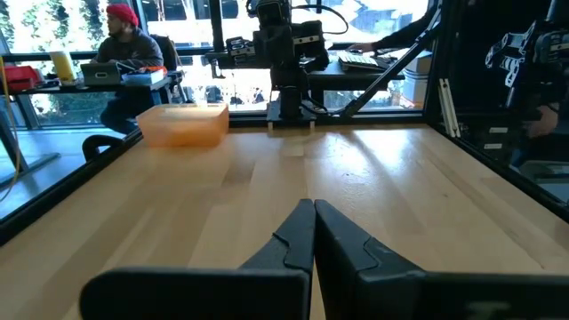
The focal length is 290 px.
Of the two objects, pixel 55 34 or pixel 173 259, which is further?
pixel 55 34

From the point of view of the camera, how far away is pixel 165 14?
252.5cm

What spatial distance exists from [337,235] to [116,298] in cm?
5.2

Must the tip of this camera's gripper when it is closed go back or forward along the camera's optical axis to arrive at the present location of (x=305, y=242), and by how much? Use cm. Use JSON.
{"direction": "back", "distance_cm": 4.0}

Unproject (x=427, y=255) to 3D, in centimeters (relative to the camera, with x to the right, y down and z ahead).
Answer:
(15.8, 10.4, 32.2)

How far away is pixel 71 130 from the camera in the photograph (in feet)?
11.338

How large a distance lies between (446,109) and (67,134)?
402.1 cm

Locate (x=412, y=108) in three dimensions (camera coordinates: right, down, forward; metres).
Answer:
(0.338, -0.149, 0.775)

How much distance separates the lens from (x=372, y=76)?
954 mm

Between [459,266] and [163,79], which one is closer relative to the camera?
[459,266]

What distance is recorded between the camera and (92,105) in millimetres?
3149

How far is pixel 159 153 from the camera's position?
0.625 meters

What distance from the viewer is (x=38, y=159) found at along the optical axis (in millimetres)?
2705

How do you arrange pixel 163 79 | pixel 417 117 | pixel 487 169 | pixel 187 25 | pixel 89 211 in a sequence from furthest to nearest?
pixel 187 25, pixel 163 79, pixel 417 117, pixel 487 169, pixel 89 211

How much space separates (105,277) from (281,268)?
3.2cm

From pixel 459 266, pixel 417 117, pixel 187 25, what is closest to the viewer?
pixel 459 266

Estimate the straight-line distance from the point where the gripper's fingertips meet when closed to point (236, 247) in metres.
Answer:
0.259

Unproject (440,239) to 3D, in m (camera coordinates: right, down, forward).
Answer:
(0.186, 0.092, 0.346)

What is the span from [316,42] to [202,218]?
0.396 m

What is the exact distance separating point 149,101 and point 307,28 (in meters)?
1.936

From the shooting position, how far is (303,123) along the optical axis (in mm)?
749

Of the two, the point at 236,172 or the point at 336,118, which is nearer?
the point at 236,172

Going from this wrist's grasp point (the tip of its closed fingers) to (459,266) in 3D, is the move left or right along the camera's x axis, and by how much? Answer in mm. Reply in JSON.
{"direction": "right", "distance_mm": 175}

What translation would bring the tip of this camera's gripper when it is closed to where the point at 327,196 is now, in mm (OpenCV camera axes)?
(53, 32, 336)

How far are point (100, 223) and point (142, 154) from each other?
25.7cm

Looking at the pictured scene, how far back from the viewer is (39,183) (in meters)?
2.306

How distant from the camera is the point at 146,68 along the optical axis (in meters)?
2.148
